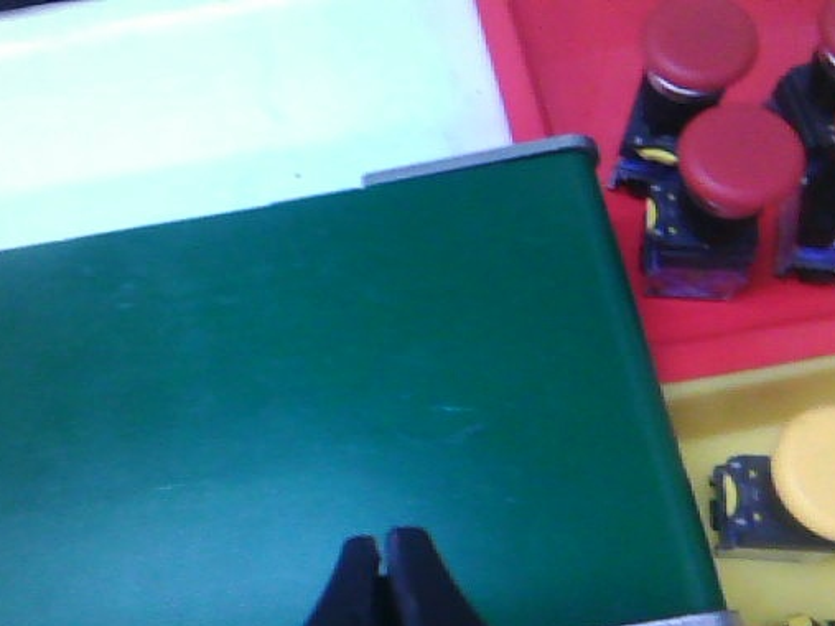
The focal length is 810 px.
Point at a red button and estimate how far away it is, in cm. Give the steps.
Pixel: (700, 42)
Edges: (643, 46), (756, 46)
Apparent span = 756 - 643 = 113 px
Actual span ≈ 3.6 cm
Distance from the camera = focal length * actual span / apparent span = 810 * 3.6 / 113 = 25.8 cm
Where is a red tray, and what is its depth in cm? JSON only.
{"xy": [565, 56], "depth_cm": 36.8}
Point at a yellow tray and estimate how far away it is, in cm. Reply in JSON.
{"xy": [725, 415], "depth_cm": 29.3}
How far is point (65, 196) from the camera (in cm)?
36.5
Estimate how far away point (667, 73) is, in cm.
27.2
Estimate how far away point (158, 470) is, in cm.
24.4
